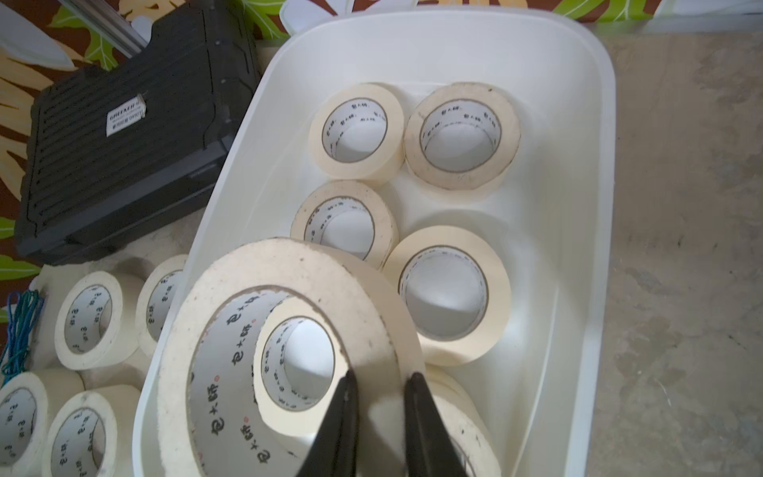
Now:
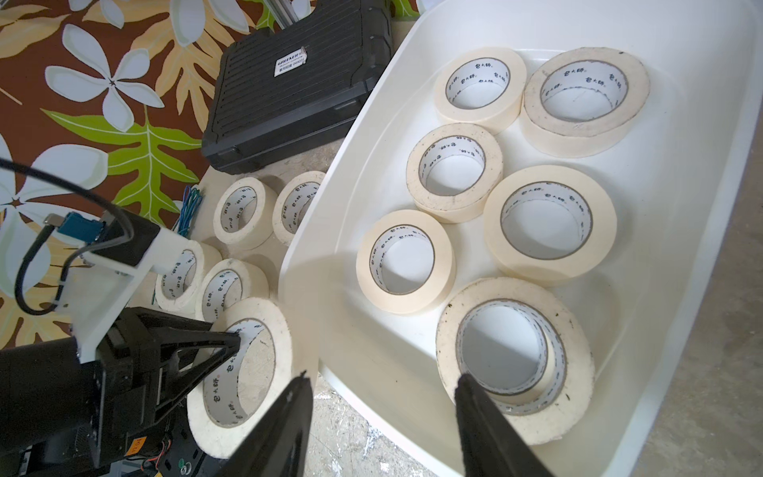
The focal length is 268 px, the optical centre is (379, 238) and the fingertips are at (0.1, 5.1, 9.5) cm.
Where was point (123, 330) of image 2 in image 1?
out of view
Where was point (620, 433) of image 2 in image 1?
out of view
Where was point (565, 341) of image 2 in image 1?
[475, 464]
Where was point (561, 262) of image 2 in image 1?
[466, 342]
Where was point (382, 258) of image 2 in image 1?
[282, 352]
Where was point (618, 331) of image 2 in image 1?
[525, 424]
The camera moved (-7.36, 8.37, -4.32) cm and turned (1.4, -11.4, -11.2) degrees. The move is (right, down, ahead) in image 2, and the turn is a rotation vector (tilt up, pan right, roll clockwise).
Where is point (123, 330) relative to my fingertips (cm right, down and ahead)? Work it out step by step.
In image 1: out of view, so can't triangulate
Depth ≈ 19.3 cm
Right of the camera ≈ -18.5 cm
Down from the camera ≈ 6.2 cm
Offset = (right, down, depth) - fingertips = (-18.5, 6.2, 19.3) - (0.1, 5.1, 9.5) = (-18.6, 1.1, 9.8) cm
Would the fingertips close on that exact spot? no
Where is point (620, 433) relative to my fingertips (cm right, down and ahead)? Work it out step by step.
In image 1: out of view, so can't triangulate
Depth ≈ 16.8 cm
Right of the camera ≈ 15.2 cm
Down from the camera ≈ 11.5 cm
Offset = (right, down, depth) - fingertips = (15.2, 11.5, 16.8) - (0.1, 5.1, 9.5) = (15.1, 6.4, 7.3) cm
Would the fingertips close on that exact spot? no
